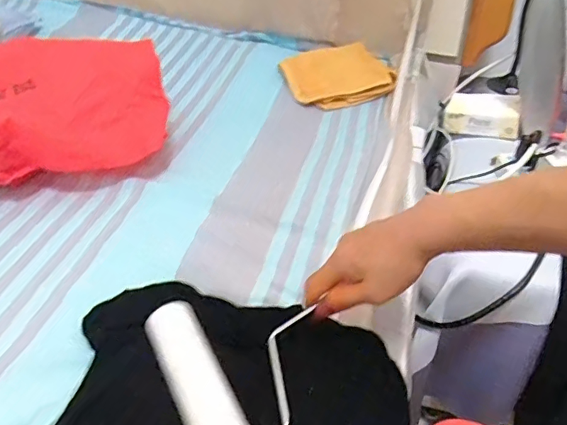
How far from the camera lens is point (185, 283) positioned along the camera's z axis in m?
0.55

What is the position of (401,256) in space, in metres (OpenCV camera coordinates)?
(0.098, 0.037, 0.408)

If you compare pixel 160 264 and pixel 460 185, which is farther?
pixel 460 185

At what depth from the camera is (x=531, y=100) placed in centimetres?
107.6

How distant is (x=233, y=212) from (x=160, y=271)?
0.13m

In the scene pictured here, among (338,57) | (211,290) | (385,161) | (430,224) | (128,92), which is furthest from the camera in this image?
(338,57)

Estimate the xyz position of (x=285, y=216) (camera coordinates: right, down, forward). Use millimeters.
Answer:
(3, 5, 641)

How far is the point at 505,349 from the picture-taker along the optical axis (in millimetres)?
719

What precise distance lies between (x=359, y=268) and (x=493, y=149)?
0.61 meters

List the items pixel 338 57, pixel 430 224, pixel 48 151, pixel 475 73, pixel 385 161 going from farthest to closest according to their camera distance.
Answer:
pixel 475 73, pixel 338 57, pixel 385 161, pixel 48 151, pixel 430 224

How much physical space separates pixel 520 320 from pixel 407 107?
16.67 inches

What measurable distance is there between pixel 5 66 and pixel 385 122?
0.58m

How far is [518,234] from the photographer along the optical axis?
0.36 meters

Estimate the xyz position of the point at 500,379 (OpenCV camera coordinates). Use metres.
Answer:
(0.331, 0.255, 0.739)

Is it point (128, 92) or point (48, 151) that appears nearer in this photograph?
point (48, 151)

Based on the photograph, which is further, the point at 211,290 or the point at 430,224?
the point at 211,290

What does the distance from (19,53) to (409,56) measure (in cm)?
72.1

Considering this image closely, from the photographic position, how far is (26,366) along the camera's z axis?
0.47m

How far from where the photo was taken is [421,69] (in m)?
1.07

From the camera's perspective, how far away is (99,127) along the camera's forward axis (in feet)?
2.22

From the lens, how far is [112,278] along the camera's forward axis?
1.817 feet

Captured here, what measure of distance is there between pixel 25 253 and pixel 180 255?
0.18 metres

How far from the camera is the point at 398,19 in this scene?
1009 mm
